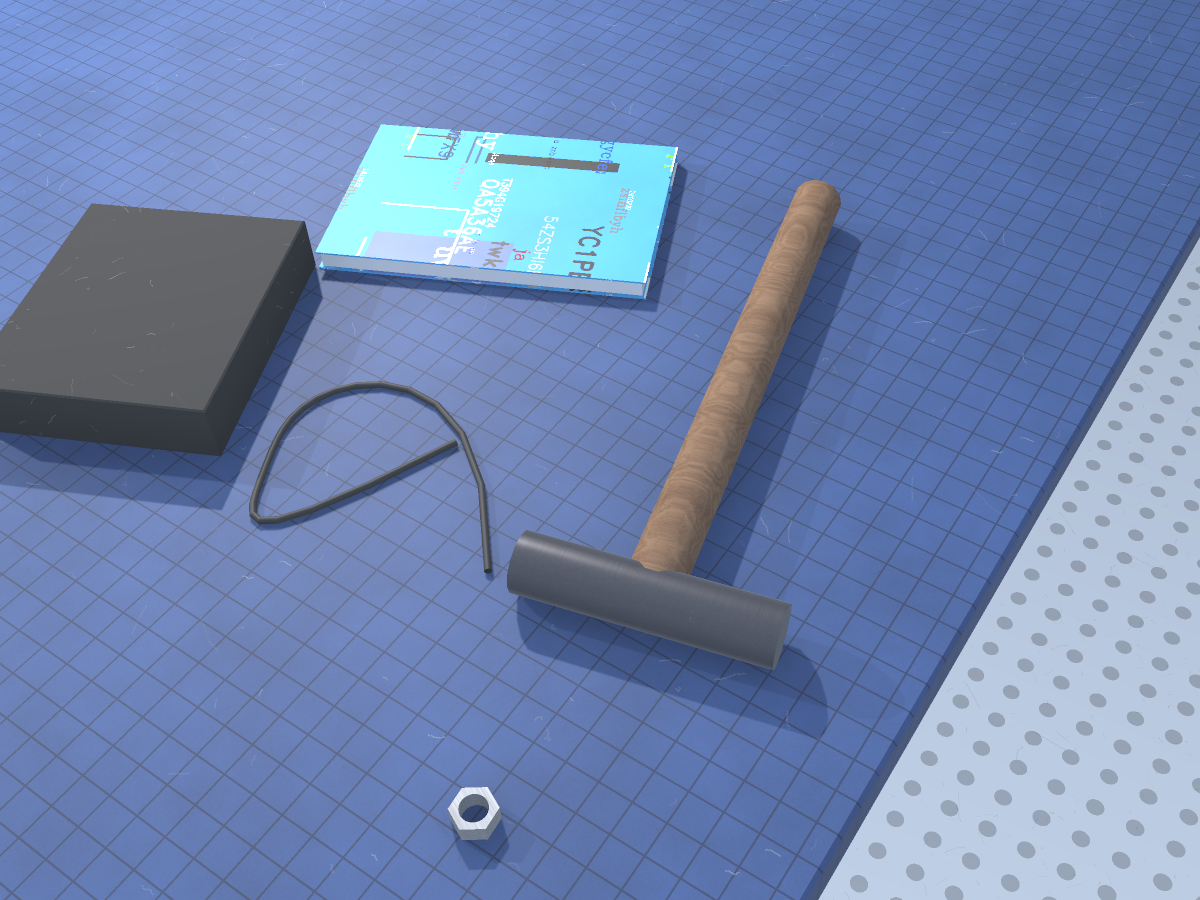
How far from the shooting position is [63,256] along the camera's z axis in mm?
639

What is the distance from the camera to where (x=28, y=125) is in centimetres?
77.4

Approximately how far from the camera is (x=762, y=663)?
1.600ft

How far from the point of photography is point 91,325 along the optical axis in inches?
23.73

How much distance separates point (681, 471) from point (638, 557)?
4.8 cm

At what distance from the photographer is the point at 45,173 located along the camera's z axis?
0.739 metres

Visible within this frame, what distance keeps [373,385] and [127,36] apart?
39.2 centimetres

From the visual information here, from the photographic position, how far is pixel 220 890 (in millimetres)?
445

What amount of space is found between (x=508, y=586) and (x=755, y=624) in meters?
0.100

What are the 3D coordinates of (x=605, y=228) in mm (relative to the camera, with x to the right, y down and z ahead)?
(3, -116, 671)

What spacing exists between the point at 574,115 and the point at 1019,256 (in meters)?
0.272

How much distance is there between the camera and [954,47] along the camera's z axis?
0.801m

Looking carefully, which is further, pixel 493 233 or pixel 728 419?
pixel 493 233

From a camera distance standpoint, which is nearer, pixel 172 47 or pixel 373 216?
pixel 373 216

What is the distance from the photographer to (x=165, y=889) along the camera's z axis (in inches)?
17.57

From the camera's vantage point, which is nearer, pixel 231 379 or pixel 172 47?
pixel 231 379

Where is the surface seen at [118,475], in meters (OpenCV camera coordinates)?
(-0.218, 0.012, 0.579)
